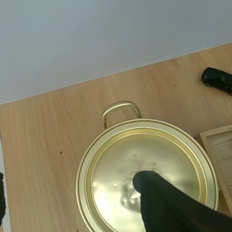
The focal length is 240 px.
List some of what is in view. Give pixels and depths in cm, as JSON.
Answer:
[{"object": "pot", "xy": [155, 152], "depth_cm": 31.6}]

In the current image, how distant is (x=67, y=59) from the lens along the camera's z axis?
36.7 centimetres

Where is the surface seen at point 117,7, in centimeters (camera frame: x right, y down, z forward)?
(0.1, -13.3, 29.8)

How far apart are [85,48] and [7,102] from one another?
189mm

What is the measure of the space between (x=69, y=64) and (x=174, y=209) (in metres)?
0.336

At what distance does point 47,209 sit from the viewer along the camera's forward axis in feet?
1.192

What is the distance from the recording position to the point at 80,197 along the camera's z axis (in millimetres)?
298

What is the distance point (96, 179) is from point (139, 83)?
198 mm

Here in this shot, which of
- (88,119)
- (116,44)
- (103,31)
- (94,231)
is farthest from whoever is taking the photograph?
(88,119)

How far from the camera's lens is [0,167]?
1.279 ft

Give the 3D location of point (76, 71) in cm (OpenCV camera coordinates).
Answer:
(-6.7, -7.4, 40.3)

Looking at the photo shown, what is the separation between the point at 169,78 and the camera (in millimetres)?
434

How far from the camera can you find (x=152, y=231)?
3.84 inches

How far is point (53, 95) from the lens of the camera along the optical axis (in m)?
0.433

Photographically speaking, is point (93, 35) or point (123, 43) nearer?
point (93, 35)

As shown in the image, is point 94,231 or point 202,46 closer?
point 94,231

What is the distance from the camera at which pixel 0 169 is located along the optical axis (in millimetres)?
388

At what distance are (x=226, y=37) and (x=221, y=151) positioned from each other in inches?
7.98
